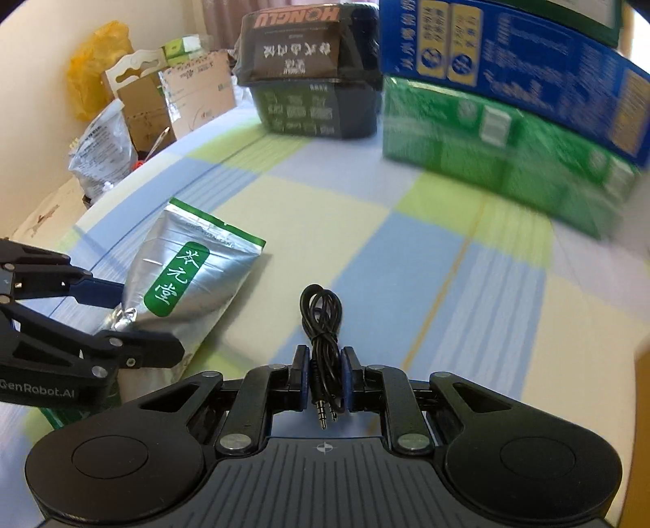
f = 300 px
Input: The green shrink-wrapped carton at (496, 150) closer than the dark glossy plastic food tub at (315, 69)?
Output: Yes
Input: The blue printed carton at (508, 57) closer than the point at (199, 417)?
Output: No
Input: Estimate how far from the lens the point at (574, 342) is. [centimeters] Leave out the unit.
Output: 16.0
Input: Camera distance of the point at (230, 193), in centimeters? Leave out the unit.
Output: 28.7
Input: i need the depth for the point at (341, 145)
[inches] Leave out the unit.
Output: 13.3
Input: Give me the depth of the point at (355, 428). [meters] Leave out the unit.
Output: 0.140
